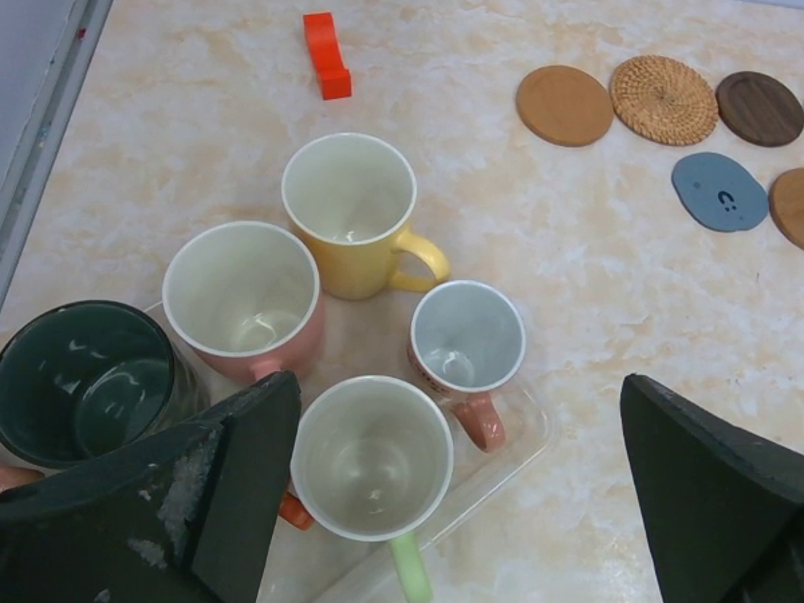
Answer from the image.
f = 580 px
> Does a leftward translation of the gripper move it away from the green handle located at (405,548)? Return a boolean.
False
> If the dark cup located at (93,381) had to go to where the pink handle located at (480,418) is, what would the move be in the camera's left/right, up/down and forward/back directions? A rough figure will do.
24 cm right, 2 cm down, 2 cm back
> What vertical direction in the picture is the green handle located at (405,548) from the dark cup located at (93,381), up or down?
Down
